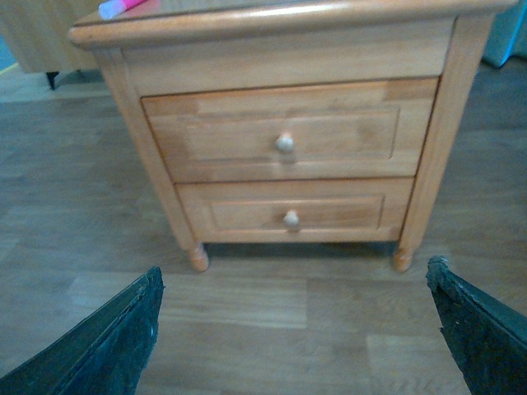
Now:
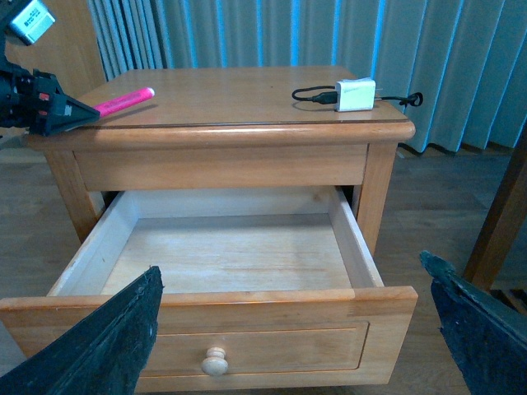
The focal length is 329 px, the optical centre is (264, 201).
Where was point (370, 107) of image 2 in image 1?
out of view
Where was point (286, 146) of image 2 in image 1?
[352, 28]
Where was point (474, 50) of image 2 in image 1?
out of view
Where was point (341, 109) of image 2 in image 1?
out of view
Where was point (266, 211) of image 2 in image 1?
hidden
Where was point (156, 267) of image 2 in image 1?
on the gripper
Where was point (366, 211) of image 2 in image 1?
[444, 108]
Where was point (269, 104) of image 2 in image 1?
out of view
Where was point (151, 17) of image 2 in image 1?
out of view
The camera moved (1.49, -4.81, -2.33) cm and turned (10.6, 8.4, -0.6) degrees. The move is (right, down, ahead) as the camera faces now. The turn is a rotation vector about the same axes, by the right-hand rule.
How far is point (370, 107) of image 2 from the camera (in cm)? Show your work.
Same point in image 1: out of view, so can't triangulate
Depth ≈ 43.4 cm
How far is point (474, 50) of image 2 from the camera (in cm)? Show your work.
Same point in image 1: out of view, so can't triangulate
Depth ≈ 132.7 cm
